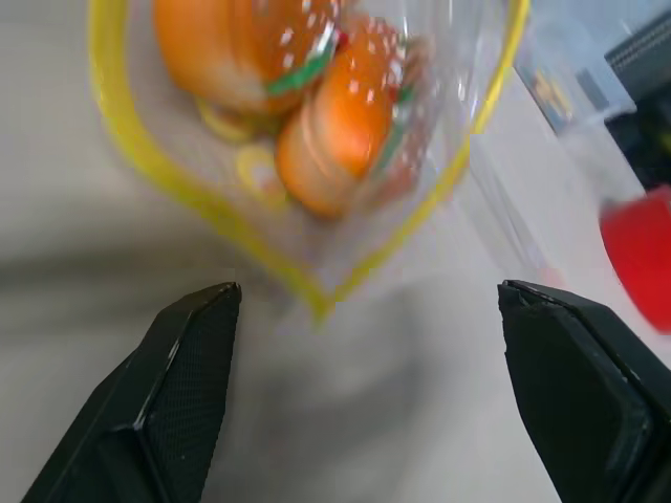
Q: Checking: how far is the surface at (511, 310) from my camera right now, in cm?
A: 9.1 cm
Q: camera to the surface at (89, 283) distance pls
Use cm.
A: 8.3 cm
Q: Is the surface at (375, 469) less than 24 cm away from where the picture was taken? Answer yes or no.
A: Yes
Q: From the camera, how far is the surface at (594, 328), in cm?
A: 6.8 cm
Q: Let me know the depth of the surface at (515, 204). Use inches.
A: 8.9 in
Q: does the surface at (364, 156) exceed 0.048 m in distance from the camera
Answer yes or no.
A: Yes
